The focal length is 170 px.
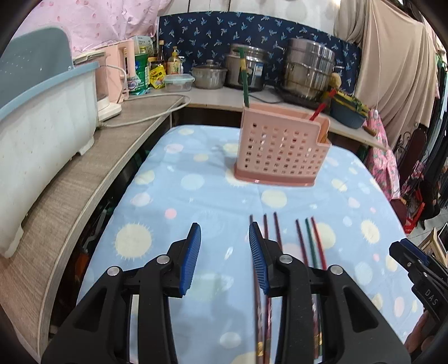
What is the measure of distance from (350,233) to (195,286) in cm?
29.2

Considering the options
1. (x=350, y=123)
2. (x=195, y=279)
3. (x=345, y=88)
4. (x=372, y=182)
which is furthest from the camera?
(x=345, y=88)

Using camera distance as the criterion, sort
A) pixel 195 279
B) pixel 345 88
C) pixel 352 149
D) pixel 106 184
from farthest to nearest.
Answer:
1. pixel 345 88
2. pixel 352 149
3. pixel 106 184
4. pixel 195 279

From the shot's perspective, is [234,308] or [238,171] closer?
[234,308]

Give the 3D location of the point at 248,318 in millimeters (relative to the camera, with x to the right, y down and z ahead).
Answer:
(30, 167, 160)

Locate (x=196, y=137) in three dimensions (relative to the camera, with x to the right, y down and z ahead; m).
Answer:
(-0.078, -0.123, 0.464)

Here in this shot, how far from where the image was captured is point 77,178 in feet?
0.704

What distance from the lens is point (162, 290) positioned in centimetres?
5.8

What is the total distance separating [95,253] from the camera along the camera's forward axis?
19.3cm

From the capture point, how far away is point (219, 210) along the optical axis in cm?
28.3

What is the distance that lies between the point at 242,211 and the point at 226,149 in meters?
0.197

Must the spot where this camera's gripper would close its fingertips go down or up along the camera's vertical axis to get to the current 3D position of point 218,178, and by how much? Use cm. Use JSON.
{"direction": "up", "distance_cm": 4.2}

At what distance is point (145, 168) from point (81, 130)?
165 millimetres

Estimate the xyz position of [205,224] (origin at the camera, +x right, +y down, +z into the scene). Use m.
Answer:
(-0.029, 0.066, 0.262)

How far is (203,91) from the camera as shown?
0.740 metres

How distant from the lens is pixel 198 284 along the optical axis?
0.625ft

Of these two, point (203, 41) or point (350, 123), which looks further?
point (203, 41)

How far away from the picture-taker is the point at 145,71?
599 mm

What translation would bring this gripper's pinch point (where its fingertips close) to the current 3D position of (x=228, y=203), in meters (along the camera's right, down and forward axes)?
(0.006, 0.004, 0.164)

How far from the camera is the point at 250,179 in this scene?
0.342 metres

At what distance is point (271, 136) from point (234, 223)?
0.157 metres

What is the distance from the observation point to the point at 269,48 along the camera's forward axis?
843mm

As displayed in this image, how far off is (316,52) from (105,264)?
1.018 metres

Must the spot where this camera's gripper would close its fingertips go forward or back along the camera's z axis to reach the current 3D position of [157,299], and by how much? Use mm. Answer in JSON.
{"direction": "back", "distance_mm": 79}

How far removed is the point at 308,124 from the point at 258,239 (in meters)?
0.239

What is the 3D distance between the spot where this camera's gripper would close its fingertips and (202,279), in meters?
0.117

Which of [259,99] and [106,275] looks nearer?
[106,275]
